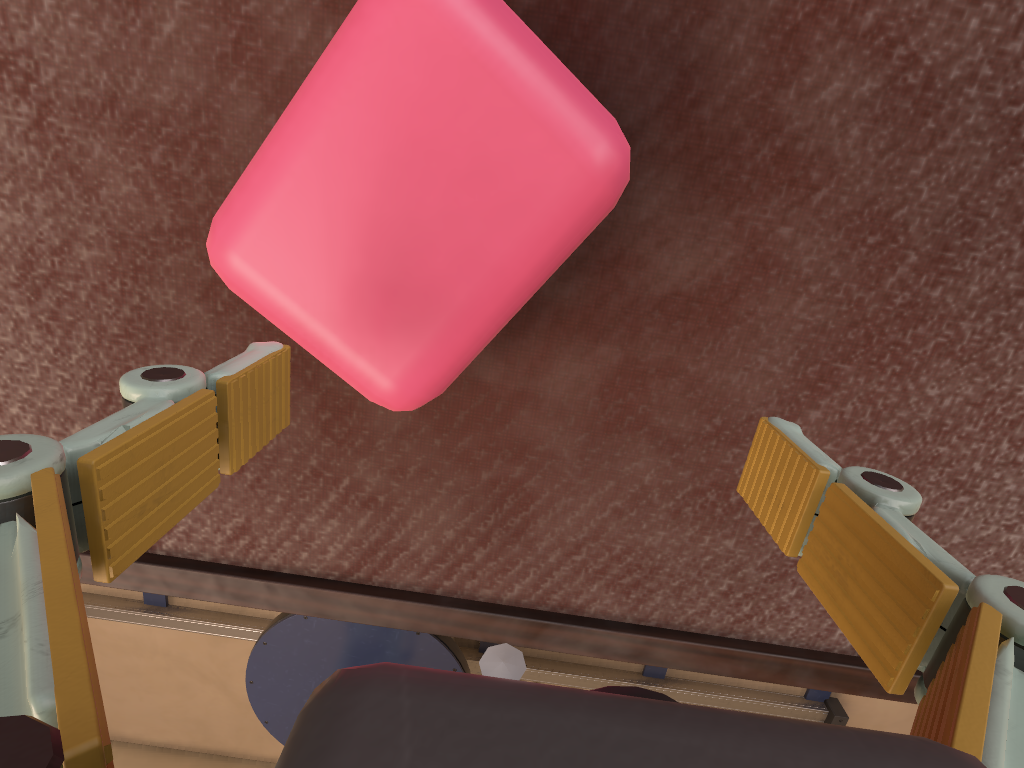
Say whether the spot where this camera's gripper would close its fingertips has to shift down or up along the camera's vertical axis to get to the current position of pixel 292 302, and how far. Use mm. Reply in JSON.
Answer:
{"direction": "up", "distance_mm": 49}

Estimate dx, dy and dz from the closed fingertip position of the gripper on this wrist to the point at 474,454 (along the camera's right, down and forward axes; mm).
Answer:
(-31, 38, 181)

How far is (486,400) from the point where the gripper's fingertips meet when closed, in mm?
168

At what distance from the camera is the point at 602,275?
1.113ft

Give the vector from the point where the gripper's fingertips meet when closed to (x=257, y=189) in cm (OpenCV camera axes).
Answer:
(-10.7, -9.2, 1.2)

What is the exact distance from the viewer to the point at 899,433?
14.51 inches

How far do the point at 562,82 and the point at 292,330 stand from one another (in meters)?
0.154

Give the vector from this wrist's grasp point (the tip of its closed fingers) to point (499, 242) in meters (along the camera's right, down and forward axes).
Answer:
(-0.009, -0.071, 0.013)

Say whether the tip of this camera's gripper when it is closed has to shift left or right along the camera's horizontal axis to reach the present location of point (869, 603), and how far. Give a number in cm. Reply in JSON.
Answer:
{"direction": "right", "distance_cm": 8.6}

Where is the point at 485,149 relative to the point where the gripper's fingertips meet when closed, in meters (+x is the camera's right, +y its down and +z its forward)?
(-0.014, -0.104, 0.002)

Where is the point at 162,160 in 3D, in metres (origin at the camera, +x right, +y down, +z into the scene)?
(-0.213, -0.136, 0.325)

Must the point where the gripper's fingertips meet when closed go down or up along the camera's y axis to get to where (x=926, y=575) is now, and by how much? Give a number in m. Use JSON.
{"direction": "down", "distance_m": 0.029}

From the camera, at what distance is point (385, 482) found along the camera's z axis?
39.6 cm

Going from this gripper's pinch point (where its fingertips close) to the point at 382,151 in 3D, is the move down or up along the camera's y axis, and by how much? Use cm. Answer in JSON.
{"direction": "up", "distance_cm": 10.4}

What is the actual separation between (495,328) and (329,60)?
0.123 meters

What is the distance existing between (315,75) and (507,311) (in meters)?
0.119

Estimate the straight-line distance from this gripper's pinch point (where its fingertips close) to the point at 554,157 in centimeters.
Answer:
10.2

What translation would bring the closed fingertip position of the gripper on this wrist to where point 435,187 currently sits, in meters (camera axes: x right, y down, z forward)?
(-0.034, -0.091, 0.007)

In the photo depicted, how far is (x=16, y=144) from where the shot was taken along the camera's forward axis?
325 millimetres

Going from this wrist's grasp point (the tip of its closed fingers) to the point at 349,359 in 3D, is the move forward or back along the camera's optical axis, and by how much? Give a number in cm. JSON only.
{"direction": "forward", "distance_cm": 3.4}
